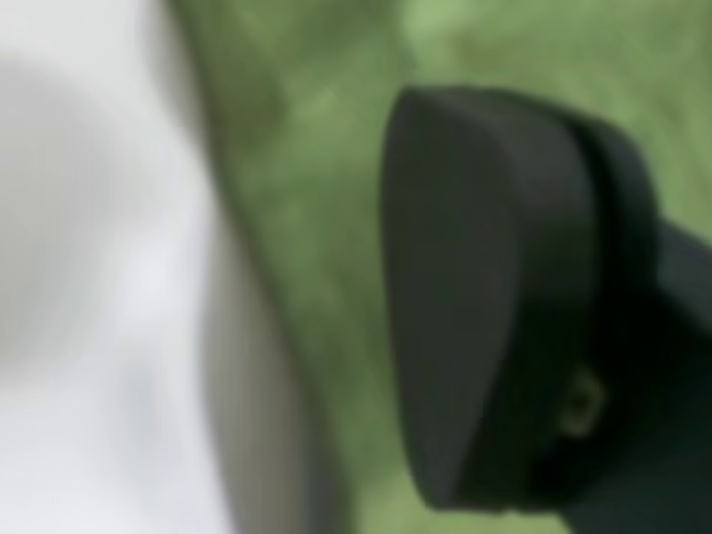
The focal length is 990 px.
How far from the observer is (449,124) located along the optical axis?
9.6cm

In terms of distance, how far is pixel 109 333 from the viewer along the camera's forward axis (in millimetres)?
123

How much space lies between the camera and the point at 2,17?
0.389 feet

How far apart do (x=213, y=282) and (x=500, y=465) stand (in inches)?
2.08

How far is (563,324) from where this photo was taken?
0.272ft

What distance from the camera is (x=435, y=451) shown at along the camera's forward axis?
0.096 metres

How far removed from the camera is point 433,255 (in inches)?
3.87

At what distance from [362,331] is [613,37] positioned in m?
0.065

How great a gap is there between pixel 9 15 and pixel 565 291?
0.078 metres

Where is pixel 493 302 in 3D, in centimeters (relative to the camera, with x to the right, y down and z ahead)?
(1.1, 0.3, 8.6)

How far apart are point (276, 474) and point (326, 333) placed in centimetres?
2.0

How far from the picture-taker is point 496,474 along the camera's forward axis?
9.1 cm

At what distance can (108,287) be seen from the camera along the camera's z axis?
0.123m

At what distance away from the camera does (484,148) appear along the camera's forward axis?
8.9 centimetres

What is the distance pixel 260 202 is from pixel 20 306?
0.113 feet

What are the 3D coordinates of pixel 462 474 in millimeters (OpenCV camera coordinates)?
(9, 18, 91)

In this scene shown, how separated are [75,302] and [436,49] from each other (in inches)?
2.57

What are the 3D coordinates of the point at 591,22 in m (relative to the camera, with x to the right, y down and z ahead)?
(0.035, -0.038, 0.162)
